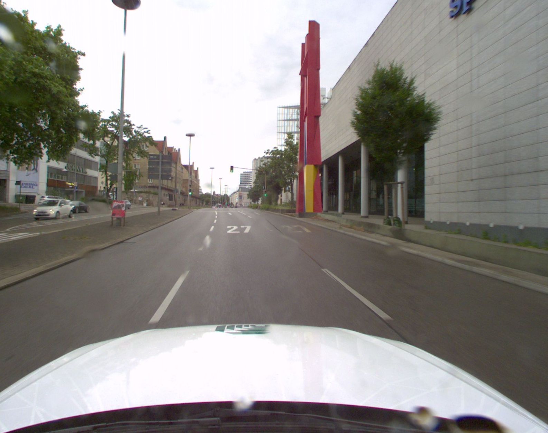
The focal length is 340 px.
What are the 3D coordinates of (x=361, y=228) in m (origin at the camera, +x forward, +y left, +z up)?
(16.04, -3.94, -0.53)

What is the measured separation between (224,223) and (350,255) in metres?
13.3

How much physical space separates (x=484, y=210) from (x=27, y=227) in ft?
72.2

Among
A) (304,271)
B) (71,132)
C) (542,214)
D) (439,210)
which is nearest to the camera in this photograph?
(304,271)

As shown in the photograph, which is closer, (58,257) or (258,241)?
(58,257)

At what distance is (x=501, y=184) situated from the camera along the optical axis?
48.6 ft

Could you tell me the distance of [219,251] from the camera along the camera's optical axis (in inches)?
390

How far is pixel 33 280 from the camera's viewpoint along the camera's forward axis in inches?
239

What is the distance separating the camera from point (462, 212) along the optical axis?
17253 millimetres

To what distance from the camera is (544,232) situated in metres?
12.9

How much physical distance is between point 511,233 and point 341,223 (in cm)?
768

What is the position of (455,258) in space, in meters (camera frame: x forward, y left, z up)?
(8.51, -4.22, -0.95)

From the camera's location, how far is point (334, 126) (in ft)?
133

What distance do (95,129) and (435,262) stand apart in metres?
32.6

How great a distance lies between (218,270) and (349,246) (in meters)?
5.30

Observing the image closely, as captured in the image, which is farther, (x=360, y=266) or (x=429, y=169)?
(x=429, y=169)

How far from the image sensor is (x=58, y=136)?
101ft

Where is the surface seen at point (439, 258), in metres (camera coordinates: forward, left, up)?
(8.72, -3.96, -0.99)

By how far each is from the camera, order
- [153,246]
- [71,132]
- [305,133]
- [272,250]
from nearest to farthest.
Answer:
[272,250] < [153,246] < [305,133] < [71,132]

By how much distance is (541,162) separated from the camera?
12.9 meters

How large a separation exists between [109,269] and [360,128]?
39.4 ft

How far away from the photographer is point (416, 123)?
14310 millimetres

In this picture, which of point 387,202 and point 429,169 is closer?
point 387,202
